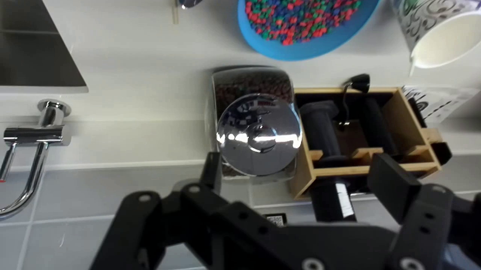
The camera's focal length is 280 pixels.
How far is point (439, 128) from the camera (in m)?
0.753
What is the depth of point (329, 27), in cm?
39.2
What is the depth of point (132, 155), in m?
0.560
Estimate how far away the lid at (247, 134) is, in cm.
41.8
